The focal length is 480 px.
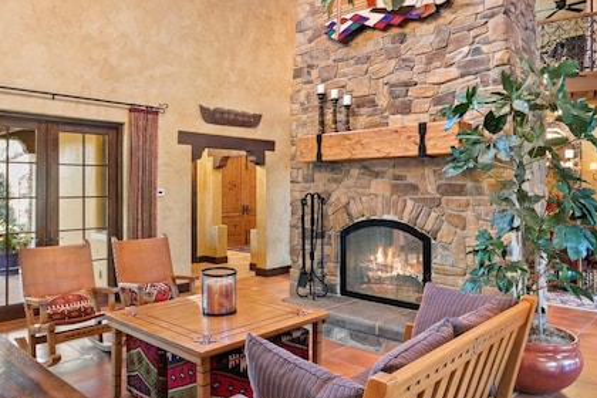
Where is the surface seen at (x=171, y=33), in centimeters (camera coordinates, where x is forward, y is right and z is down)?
(620, -167, -217)

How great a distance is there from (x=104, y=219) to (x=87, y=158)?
0.76 metres

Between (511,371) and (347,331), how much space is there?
1954 mm

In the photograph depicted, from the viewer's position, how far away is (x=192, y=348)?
2.55 m

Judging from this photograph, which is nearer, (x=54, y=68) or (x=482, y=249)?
(x=482, y=249)

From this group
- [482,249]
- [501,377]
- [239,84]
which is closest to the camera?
[501,377]

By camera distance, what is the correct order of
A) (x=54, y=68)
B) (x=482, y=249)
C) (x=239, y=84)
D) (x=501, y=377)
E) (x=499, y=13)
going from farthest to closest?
(x=239, y=84) > (x=54, y=68) > (x=499, y=13) > (x=482, y=249) > (x=501, y=377)

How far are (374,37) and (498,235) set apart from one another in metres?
2.54

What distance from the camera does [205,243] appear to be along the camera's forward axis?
382 inches

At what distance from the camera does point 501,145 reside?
3.15 m

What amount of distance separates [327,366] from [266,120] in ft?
14.9

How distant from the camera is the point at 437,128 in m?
4.11

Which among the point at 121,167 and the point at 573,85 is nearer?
the point at 121,167

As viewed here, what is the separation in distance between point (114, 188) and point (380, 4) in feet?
12.1

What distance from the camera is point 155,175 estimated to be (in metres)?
6.00

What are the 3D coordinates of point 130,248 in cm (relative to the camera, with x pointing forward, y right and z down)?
(435, -154, 44)

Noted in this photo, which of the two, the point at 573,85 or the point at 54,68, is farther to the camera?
the point at 573,85

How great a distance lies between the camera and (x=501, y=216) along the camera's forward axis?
10.5ft

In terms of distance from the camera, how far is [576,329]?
490 cm

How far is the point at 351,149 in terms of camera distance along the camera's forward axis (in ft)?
15.5

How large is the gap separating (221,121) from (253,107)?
0.72 meters

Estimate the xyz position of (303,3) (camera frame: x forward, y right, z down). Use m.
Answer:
(5.56, 0.05, -2.28)

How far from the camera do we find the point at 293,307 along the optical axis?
3430 mm
